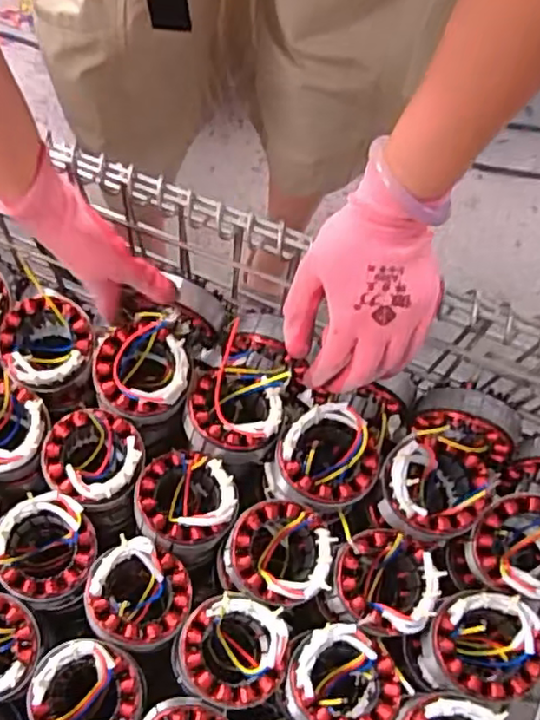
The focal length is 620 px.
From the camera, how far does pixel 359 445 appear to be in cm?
53.8

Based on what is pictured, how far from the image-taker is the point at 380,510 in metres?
0.531

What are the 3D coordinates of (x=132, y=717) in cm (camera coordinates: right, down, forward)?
(-10.4, 27.7, 42.2)

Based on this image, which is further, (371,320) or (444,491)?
(444,491)

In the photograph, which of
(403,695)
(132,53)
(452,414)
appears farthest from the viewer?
(132,53)

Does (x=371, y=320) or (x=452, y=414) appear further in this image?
(x=452, y=414)

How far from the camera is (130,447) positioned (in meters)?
0.516

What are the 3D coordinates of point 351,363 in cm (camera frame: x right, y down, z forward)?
(5.6, 1.0, 47.7)

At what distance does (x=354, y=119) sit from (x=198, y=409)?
38.0 centimetres

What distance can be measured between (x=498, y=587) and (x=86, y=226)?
42.8cm

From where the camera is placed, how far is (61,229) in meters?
0.469

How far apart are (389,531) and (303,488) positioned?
81mm

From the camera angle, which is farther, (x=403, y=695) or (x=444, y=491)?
(x=444, y=491)

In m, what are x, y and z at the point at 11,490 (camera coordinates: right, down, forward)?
(-0.240, 0.122, 0.538)

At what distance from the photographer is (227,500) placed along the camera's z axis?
503 mm

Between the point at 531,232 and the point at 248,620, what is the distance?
906mm

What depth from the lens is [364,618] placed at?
0.472 m

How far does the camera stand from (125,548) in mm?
477

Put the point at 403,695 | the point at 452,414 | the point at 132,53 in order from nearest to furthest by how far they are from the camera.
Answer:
the point at 403,695
the point at 452,414
the point at 132,53

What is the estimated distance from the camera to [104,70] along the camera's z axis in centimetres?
65.2

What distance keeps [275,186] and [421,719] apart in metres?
0.643

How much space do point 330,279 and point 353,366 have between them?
64 mm

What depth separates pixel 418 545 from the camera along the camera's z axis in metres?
0.516
